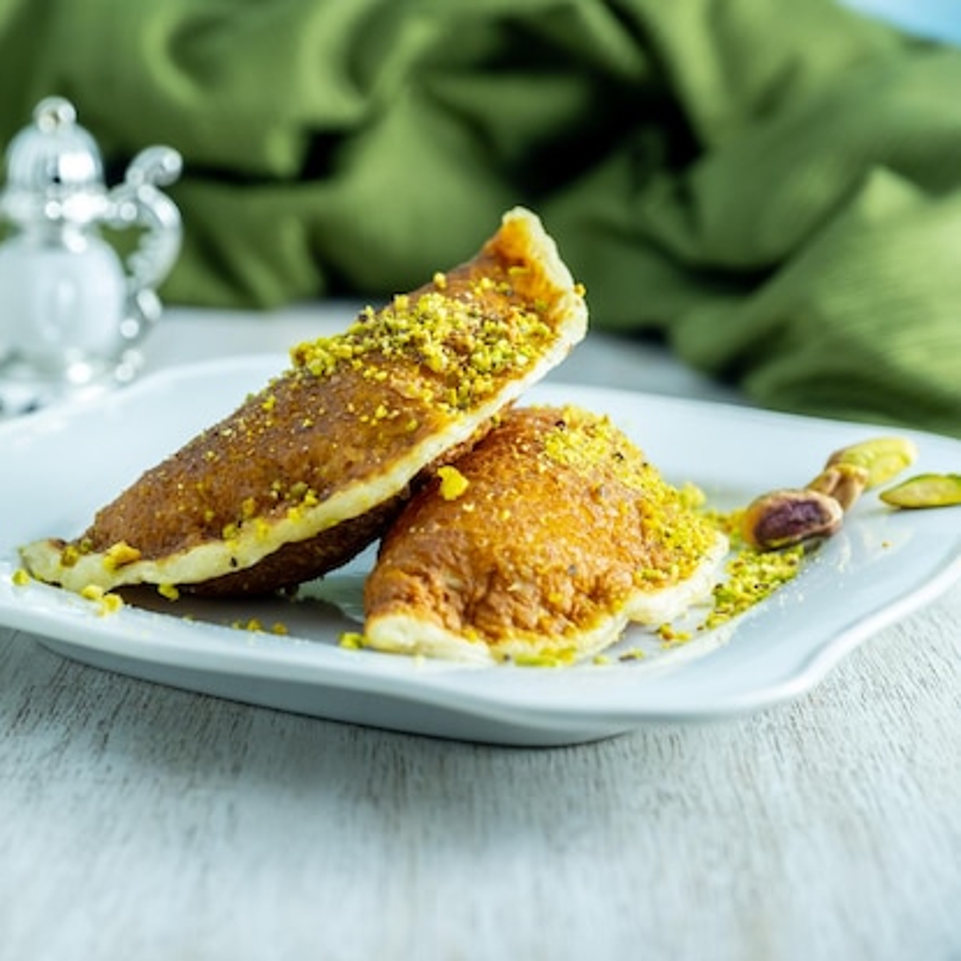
teleop here, will the pistachio nut @ (790, 517) fit between the pads at 0.02 meters open?
(1) No (2) Yes
-> 2
Report the longest visible dimension of the pistachio nut @ (790, 517).
(1) 0.03 meters (2) 0.02 meters
-> 2
Give the depth of the silver decorative ornament relative to the camera.
(1) 1.32 meters (2) 0.70 meters (3) 0.20 meters (4) 0.37 meters
-> 2
Say the depth of the pistachio nut @ (790, 517).
(1) 1.15 meters (2) 0.53 meters (3) 2.51 meters
-> 2
